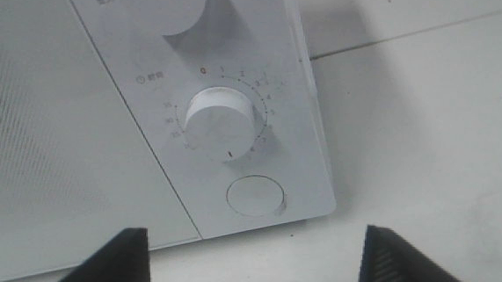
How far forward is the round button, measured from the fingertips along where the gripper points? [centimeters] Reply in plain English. Still 14.5cm.
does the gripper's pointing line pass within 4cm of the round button no
